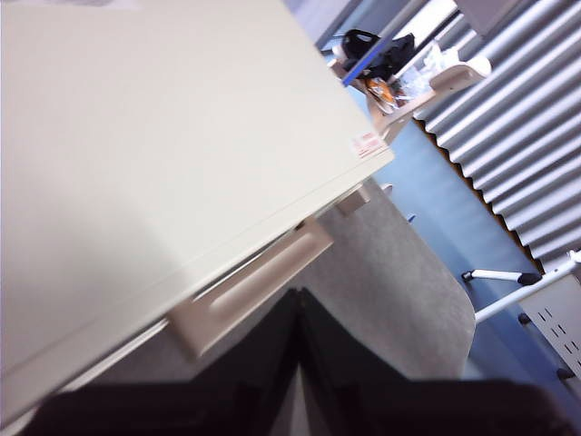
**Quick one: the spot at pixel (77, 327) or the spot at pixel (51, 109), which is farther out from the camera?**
the spot at pixel (51, 109)

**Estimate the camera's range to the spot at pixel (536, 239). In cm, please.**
approx. 272.1 centimeters

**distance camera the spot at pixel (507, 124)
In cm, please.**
approx. 257.2 centimeters

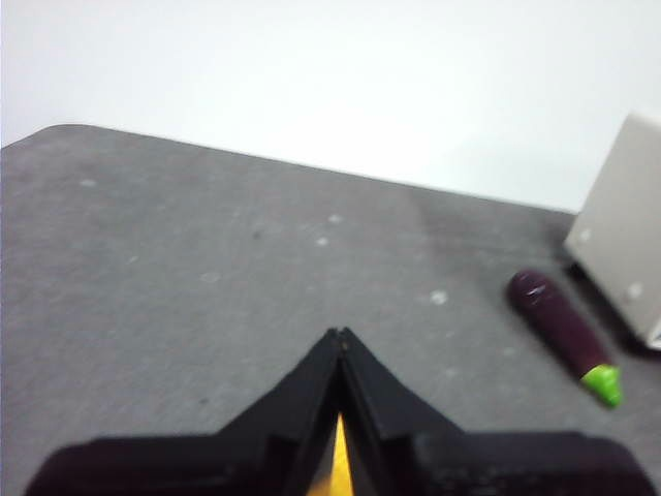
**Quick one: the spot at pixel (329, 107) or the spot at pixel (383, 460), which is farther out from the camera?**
the spot at pixel (329, 107)

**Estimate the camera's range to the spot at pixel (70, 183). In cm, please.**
approx. 55.7 centimeters

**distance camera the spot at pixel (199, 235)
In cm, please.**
approx. 51.0 centimeters

